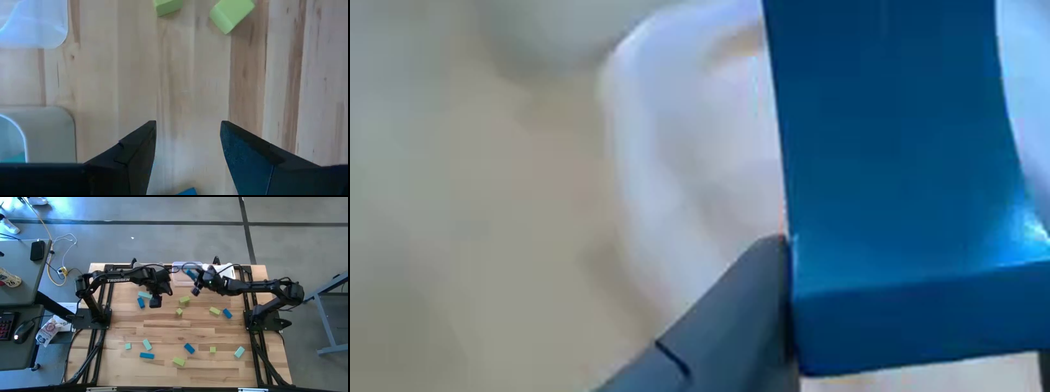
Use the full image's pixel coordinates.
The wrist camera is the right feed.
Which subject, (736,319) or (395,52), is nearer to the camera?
(736,319)

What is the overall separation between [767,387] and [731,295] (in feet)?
0.037

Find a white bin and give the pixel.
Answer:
(767, 167)

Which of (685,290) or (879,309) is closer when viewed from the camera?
(879,309)

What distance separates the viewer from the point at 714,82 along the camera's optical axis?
1.116 feet

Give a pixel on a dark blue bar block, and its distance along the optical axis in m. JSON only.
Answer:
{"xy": [895, 75], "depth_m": 0.090}

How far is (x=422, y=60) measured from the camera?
13.04 inches

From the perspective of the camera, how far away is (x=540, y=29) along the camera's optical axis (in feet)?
1.034

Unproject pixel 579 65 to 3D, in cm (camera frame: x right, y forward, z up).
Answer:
(-4.6, 33.9, 5.2)

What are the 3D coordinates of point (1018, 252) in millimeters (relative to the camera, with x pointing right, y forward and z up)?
(33, 83, -6)

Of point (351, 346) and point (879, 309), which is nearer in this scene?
point (879, 309)

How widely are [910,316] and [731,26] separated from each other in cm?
19.0

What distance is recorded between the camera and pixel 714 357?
74 millimetres

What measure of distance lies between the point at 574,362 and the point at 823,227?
0.192 meters

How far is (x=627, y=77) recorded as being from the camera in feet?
0.785

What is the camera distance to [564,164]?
311 mm

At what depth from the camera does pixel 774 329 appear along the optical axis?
8.3 cm

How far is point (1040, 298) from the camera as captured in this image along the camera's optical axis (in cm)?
8.2

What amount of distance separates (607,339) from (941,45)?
0.203 metres
